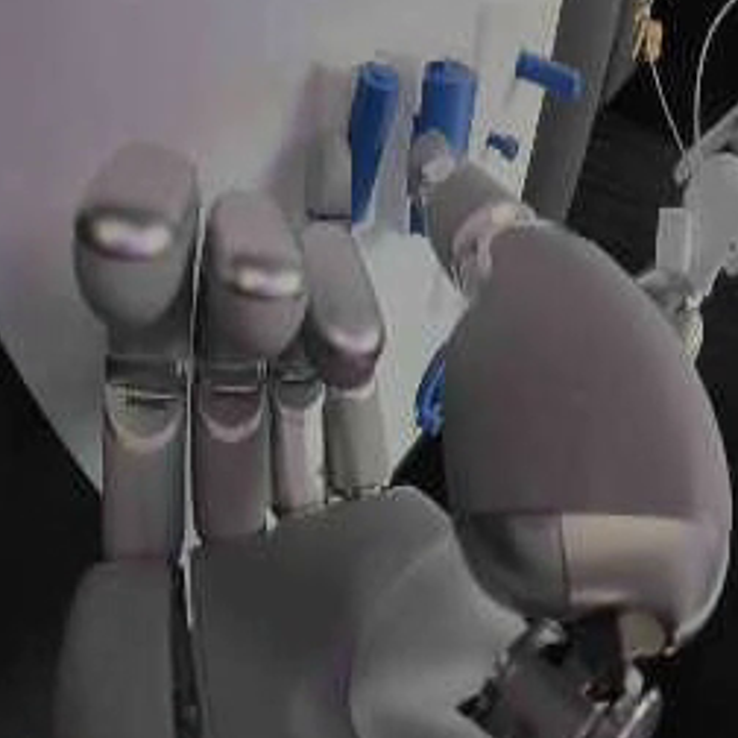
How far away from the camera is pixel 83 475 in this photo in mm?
118

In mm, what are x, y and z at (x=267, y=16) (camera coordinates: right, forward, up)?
(-31, 91, 80)

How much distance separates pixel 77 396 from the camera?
0.103 metres

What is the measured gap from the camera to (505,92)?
21.9 cm

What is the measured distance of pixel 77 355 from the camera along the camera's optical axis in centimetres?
9.8

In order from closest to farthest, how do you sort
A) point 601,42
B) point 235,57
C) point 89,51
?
1. point 89,51
2. point 235,57
3. point 601,42

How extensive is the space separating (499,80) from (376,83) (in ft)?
0.448

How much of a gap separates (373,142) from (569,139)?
1.555ft

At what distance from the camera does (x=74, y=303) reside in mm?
90

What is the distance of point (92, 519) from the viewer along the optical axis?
13.0 centimetres

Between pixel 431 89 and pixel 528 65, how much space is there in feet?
0.411

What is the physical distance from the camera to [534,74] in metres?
0.200

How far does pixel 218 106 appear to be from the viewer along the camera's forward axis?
0.314 feet

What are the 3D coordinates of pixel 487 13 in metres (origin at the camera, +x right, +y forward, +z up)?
(0.064, 0.166, 0.151)

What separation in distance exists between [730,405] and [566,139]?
1.018 meters

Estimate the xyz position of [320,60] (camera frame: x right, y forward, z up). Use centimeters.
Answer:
(-1.7, 11.3, 8.2)

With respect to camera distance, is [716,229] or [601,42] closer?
[716,229]

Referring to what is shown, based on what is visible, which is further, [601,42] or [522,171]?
[601,42]

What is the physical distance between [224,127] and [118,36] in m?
0.039

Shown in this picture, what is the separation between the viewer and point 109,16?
0.062m

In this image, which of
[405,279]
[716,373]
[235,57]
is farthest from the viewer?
[716,373]

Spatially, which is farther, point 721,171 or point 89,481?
point 721,171
